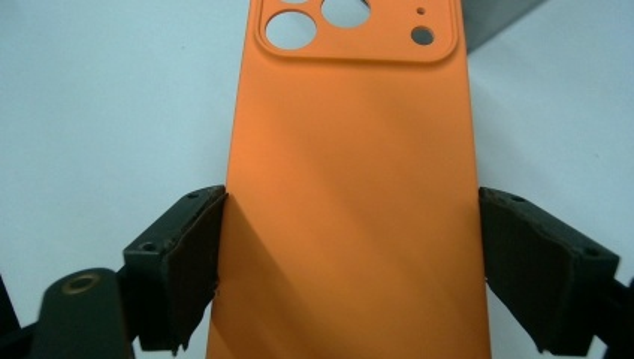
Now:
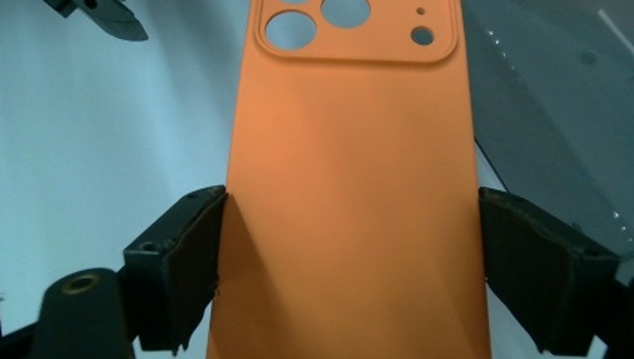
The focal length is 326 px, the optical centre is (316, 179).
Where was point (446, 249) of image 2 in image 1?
moved
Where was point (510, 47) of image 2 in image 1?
out of view
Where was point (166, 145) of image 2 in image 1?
[86, 34]
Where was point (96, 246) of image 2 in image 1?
[39, 113]
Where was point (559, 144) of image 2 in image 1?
out of view
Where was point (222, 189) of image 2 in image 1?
on the gripper
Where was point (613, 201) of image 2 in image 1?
out of view
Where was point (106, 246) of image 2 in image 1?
[48, 111]
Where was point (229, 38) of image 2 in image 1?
out of view
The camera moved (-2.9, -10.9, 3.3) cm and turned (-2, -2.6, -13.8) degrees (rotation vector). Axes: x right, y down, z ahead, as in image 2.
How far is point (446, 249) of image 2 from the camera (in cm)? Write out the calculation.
Same point in image 1: it moved, so can't triangulate
Depth by eye ≈ 7.9 cm
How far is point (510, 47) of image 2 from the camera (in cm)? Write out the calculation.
Same point in image 1: out of view, so can't triangulate
Depth by eye ≈ 17.9 cm
